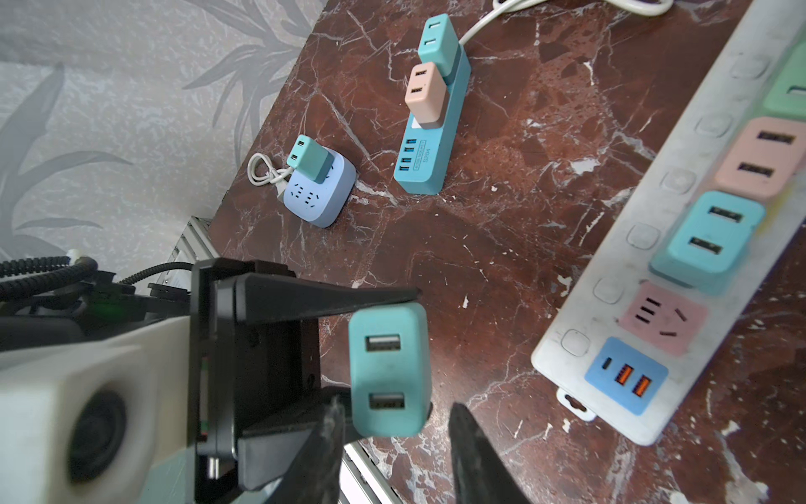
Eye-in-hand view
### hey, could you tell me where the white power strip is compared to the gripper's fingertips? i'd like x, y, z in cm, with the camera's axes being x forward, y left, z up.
(10.9, -15.2, 2.3)

